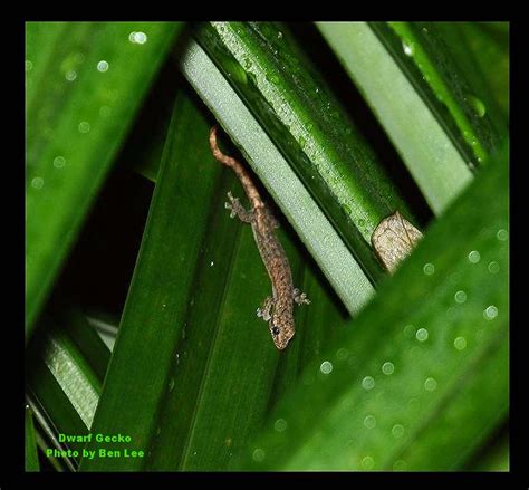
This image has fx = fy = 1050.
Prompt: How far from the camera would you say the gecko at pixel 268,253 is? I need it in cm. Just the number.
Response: 29.7

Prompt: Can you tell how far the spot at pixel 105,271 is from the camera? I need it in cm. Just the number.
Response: 29.9

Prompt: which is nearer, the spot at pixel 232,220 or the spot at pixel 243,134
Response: spot at pixel 243,134

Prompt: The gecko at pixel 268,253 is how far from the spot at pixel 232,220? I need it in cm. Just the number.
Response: 2.3

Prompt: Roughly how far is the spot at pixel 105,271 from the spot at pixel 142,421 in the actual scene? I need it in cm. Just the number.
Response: 6.8

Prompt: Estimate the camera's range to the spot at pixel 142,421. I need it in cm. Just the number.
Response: 24.2

